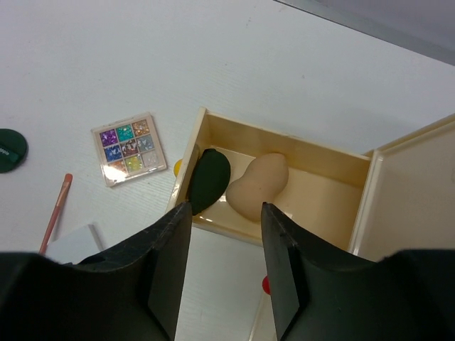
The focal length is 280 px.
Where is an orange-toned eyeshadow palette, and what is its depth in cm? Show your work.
Location: (129, 147)
Endpoints: (98, 158), (158, 140)
Size in the image = √((158 - 98)² + (158 - 140)²) = 63 px
Actual size ≈ 7.2 cm
Distance from the camera = focal length · actual size / size in the image = 280 · 7.2 / 63 = 32.0 cm
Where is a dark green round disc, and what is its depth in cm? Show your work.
Location: (13, 143)
Endpoints: (13, 131), (13, 168)
Size in the image = 168 - 131 = 37 px
Actual size ≈ 4.4 cm
Distance from the camera = focal length · actual size / size in the image = 280 · 4.4 / 37 = 33.3 cm
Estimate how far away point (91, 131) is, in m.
0.327
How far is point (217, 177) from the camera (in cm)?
21.6
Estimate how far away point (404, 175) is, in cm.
14.9
